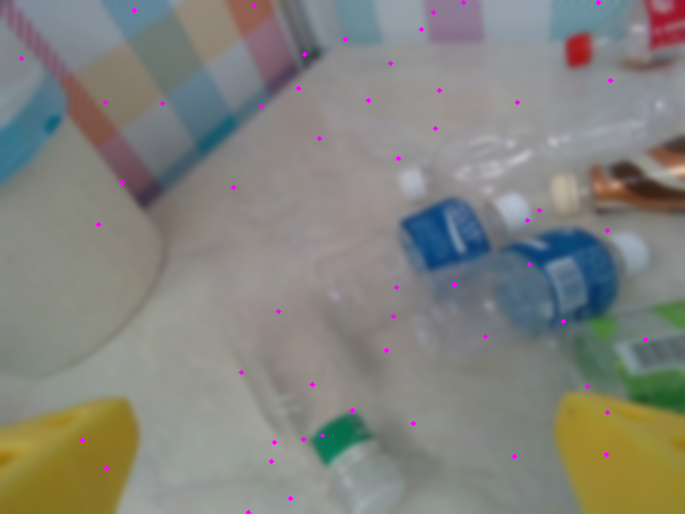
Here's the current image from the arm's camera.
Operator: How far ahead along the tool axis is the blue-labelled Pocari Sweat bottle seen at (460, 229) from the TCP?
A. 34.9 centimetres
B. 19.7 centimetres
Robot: B
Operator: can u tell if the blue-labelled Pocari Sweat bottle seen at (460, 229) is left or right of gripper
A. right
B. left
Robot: A
